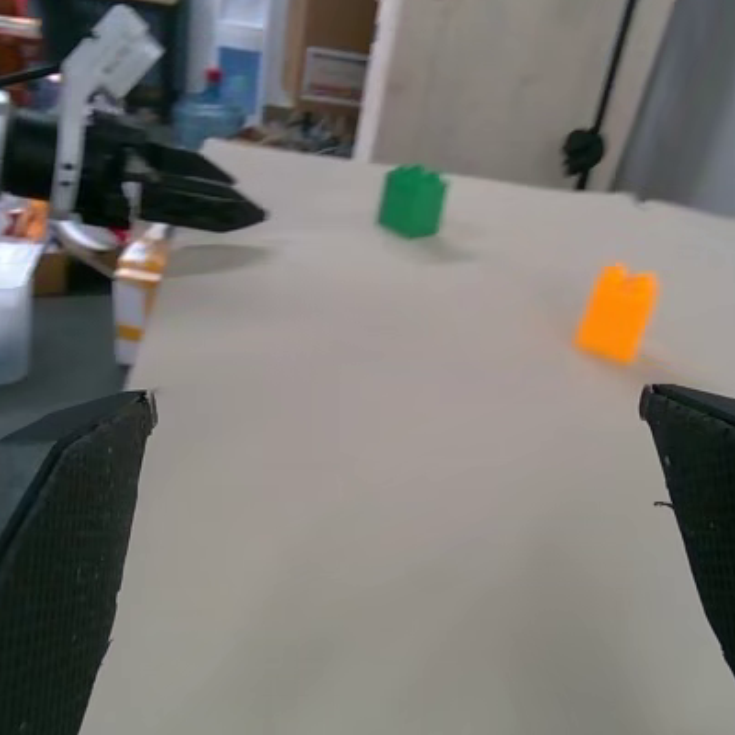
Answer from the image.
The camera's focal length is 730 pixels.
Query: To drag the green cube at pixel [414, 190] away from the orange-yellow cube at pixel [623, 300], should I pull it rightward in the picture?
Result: no
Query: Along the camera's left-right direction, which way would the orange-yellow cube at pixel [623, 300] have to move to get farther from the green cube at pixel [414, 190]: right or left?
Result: right
